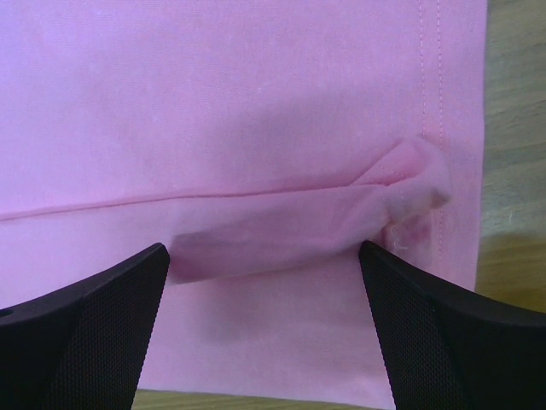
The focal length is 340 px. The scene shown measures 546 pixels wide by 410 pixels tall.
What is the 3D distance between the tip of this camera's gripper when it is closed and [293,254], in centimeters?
1.6

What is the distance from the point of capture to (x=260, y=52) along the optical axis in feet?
0.46

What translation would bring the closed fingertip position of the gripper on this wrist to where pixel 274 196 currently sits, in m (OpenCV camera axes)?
(0.006, -0.024, 0.001)

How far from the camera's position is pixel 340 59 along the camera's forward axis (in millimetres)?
135

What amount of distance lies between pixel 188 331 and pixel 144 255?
2.67 inches

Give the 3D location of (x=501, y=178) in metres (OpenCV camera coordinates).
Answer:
(0.091, -0.012, 0.133)

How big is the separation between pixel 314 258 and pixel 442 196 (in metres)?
0.06

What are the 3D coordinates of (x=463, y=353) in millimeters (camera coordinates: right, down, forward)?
(39, 30, 68)

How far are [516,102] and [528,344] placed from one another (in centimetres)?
11.0

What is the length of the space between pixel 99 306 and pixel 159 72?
10.6cm

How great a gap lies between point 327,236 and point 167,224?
76 mm

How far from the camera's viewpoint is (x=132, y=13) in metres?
0.15

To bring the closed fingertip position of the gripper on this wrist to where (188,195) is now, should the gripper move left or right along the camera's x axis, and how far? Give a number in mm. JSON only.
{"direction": "left", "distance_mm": 35}

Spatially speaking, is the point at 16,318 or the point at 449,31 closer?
the point at 16,318

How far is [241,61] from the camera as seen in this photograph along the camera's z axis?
14.3 centimetres

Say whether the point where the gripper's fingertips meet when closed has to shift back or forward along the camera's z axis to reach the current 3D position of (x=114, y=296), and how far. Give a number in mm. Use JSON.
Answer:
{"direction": "back", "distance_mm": 47}

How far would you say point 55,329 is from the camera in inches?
2.96

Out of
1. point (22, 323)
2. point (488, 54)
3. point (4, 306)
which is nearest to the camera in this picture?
point (22, 323)

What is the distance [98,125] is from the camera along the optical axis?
163 mm

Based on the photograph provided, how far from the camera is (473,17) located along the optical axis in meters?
0.12

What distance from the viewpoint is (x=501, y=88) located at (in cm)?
12.6

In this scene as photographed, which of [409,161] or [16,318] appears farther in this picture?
[409,161]

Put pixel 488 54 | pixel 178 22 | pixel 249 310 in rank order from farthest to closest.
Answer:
pixel 249 310 > pixel 178 22 > pixel 488 54

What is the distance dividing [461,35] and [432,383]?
12.0 centimetres

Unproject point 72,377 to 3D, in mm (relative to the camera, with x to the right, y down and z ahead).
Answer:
(-50, 42, 81)

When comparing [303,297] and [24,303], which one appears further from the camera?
[303,297]

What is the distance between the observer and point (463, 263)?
14.4 cm
